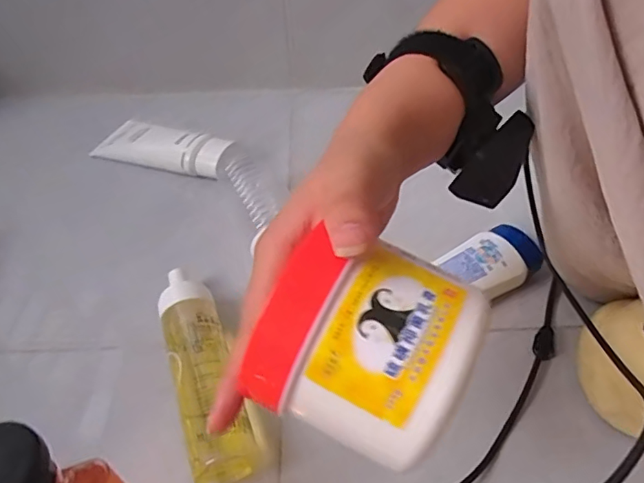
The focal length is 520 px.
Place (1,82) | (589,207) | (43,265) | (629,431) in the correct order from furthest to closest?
(1,82) → (43,265) → (629,431) → (589,207)

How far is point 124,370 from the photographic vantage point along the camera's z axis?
0.435 meters

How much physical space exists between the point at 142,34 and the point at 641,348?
68.6 cm

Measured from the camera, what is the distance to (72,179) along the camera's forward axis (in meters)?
0.612

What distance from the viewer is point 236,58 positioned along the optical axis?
0.696 m

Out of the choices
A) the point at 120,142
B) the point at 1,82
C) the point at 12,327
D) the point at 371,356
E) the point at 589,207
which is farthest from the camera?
the point at 1,82

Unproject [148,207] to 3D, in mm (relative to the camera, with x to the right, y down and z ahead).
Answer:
(-189, -37, 569)

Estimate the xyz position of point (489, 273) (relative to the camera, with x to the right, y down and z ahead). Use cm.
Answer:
(14.4, 2.7, 43.9)

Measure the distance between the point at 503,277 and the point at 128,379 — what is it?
0.327 metres

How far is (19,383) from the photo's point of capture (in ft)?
1.398

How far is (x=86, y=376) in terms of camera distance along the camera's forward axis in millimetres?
430

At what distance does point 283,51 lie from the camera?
0.698m

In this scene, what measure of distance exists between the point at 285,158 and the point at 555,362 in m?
0.371

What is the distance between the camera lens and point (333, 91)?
2.340 ft

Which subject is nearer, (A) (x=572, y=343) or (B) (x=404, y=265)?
(B) (x=404, y=265)

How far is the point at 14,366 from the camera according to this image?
1.426ft

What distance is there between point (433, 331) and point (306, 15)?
0.598 m

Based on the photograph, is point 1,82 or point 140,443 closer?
point 140,443

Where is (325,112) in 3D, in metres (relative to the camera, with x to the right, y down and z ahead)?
(0.005, -0.170, 0.685)

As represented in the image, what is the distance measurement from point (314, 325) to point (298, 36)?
0.599 m

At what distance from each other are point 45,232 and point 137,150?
0.142m

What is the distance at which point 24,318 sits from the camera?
465mm

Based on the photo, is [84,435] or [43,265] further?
[43,265]
